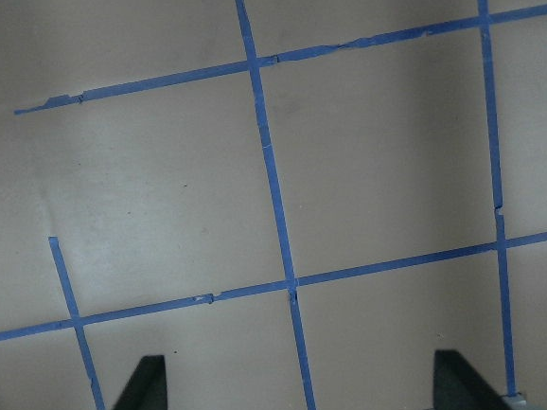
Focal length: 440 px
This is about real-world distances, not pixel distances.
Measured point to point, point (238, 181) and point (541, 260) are 356mm apart.
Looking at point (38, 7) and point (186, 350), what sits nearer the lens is point (38, 7).
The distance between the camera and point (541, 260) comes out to 505mm.
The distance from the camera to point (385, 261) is 498mm.
